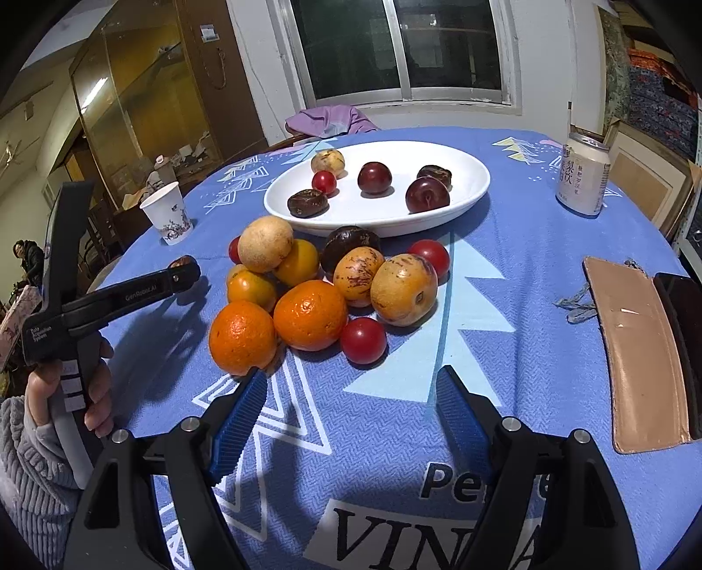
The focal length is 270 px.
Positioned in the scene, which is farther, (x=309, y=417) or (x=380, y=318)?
(x=380, y=318)

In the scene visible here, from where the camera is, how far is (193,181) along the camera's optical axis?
969 millimetres

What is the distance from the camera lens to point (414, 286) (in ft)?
0.49

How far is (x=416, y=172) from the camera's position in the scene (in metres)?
0.32

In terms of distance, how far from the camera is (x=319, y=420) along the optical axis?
13.9cm

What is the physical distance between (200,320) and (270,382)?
107 mm

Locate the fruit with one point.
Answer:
[181, 262]

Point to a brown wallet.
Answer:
[636,355]

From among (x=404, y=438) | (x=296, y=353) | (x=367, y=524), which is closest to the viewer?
(x=367, y=524)

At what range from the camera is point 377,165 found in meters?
0.27

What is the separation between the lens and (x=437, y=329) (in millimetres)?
167

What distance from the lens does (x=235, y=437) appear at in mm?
77

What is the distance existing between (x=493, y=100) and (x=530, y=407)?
1.52 m

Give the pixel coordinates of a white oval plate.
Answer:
(465,193)

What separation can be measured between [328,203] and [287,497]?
27.1cm

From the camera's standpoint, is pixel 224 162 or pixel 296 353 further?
pixel 224 162

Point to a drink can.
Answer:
(582, 174)

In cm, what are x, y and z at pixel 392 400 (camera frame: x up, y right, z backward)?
(-5.5, 2.2, -14.0)

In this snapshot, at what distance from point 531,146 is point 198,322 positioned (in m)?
0.59

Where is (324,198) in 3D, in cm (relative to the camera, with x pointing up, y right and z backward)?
(10.8, -3.0, -27.6)

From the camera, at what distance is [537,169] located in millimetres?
309
